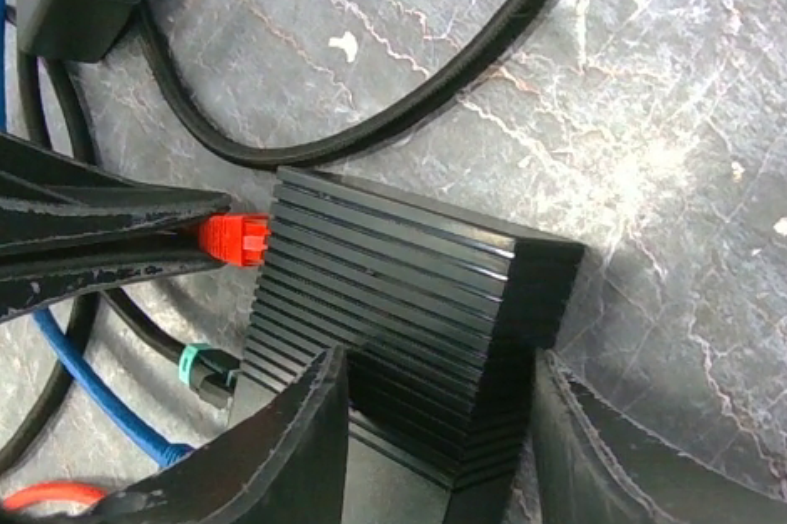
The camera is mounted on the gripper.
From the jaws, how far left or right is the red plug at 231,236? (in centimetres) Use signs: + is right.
-5.7

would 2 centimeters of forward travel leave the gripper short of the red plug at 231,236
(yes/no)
Yes.

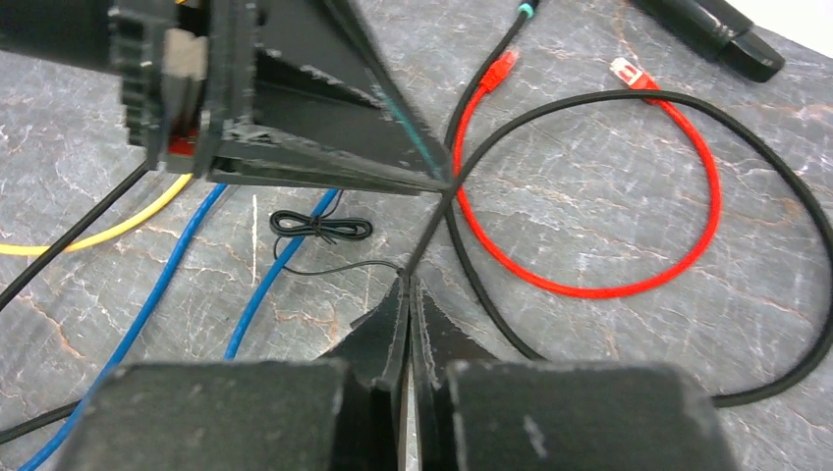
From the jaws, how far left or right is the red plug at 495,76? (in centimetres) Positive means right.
6.3

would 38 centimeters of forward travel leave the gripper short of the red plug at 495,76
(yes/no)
No.

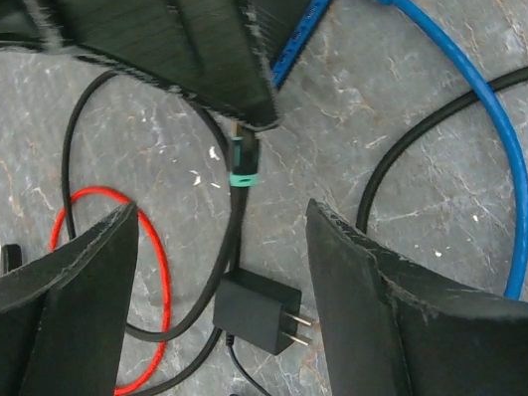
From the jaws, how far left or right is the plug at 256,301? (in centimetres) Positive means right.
1.8

